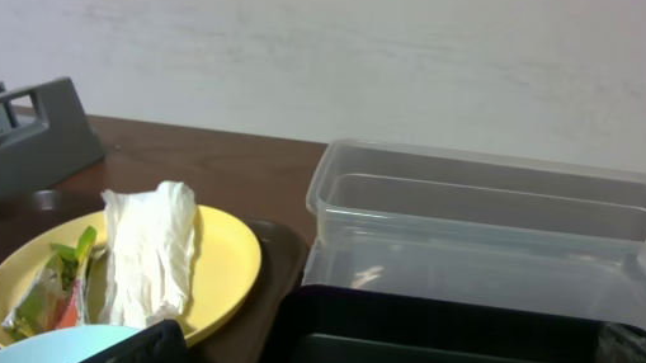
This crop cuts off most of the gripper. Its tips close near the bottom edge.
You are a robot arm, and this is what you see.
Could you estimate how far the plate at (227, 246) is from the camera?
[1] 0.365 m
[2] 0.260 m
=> 1
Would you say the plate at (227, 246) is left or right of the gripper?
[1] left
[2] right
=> 1
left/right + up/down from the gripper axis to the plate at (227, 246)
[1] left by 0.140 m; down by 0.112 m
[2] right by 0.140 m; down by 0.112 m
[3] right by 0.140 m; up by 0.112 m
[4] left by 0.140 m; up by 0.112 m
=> 1
